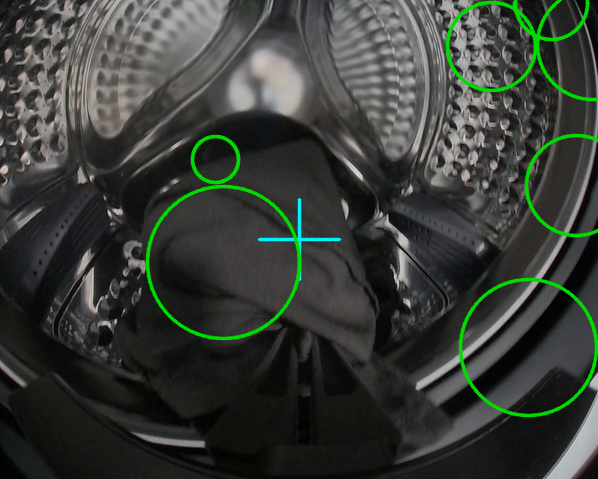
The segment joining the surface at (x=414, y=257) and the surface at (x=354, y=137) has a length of 0.168 m.
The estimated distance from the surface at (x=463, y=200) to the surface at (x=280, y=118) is 0.233 m.
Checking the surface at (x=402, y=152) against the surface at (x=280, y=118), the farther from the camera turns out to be the surface at (x=402, y=152).
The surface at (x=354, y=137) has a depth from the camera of 0.193 m.
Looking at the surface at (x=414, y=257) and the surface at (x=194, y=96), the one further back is the surface at (x=414, y=257).
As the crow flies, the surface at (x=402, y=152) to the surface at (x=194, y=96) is 0.276 m.
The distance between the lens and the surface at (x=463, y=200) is 0.177 m.
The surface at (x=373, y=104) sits 0.182 m from the camera.
